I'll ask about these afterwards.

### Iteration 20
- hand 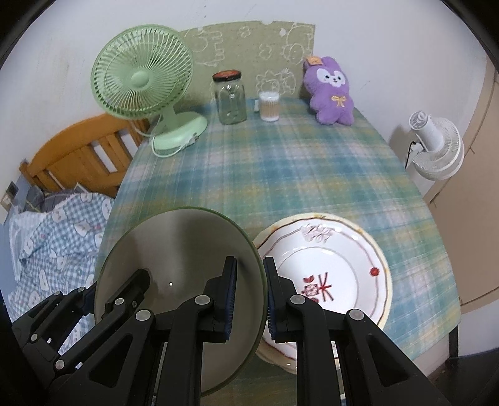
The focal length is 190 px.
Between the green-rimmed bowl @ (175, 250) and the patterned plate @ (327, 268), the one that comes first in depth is the green-rimmed bowl.
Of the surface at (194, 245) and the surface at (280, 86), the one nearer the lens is the surface at (194, 245).
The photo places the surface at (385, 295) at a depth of 18 centimetres.

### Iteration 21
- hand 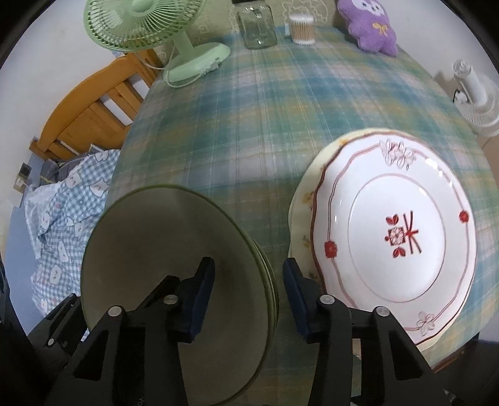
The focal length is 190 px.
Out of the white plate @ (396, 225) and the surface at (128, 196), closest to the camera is the surface at (128, 196).
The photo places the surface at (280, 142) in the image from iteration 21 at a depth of 21 centimetres.

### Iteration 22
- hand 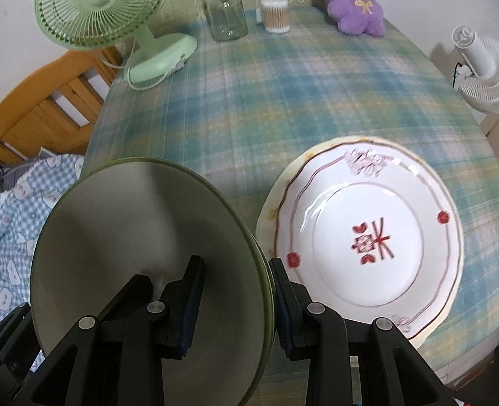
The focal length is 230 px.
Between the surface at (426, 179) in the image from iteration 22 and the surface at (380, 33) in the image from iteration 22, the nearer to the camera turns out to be the surface at (426, 179) in the image from iteration 22.
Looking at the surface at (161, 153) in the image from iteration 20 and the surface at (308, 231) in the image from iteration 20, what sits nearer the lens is the surface at (308, 231) in the image from iteration 20.
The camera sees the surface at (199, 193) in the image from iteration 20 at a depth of 35 centimetres.
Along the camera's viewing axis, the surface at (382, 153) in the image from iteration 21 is 13 centimetres out.
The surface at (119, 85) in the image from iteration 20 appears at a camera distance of 24 centimetres.
